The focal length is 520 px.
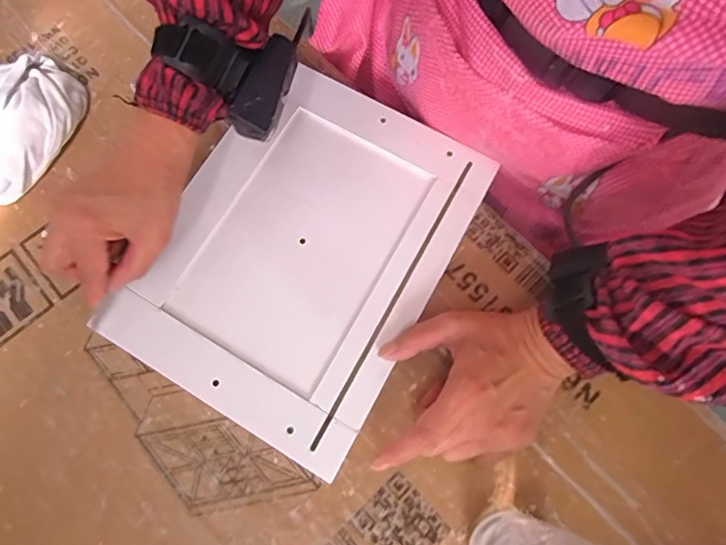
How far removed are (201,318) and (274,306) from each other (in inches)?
2.27

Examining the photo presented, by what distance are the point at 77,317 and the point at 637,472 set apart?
435 mm

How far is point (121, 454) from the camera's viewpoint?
0.37 m

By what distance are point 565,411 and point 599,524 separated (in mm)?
76

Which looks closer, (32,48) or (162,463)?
(162,463)

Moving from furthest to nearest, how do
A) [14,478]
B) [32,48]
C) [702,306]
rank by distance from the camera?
[32,48], [14,478], [702,306]

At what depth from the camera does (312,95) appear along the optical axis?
0.45 metres

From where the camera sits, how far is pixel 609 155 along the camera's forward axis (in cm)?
36.3

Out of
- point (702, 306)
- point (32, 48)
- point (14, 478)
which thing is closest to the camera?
point (702, 306)

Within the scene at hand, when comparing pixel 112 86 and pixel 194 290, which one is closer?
pixel 194 290

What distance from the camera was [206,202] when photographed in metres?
0.42

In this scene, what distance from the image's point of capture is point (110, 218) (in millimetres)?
319

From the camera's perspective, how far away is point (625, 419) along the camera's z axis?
423 millimetres

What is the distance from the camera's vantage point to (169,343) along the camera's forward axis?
38.6 cm

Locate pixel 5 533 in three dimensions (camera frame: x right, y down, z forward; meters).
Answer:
(-0.249, 0.181, 0.348)

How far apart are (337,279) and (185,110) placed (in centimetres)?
17.3

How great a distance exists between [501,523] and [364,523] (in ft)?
0.30

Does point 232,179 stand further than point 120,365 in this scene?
Yes

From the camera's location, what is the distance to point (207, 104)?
0.33m

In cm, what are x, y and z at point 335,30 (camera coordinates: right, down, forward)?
(-2.6, -22.4, 47.2)

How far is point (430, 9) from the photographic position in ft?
1.21

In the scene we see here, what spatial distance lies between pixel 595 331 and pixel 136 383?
0.32 m

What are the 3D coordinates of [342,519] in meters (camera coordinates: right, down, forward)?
(-0.016, 0.173, 0.382)
